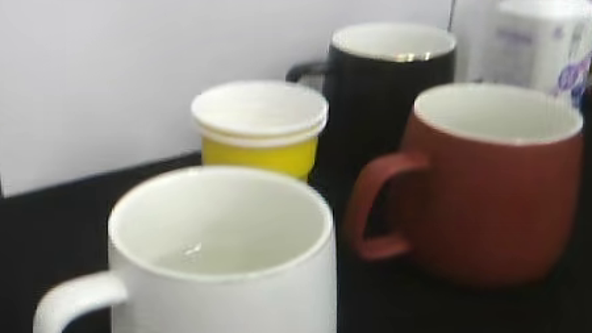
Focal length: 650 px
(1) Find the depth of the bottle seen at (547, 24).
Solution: About 46.1 cm.
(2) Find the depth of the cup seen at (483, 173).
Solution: About 30.8 cm.
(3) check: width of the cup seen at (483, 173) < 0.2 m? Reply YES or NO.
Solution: YES.
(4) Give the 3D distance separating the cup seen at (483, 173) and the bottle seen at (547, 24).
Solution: About 22.1 cm.
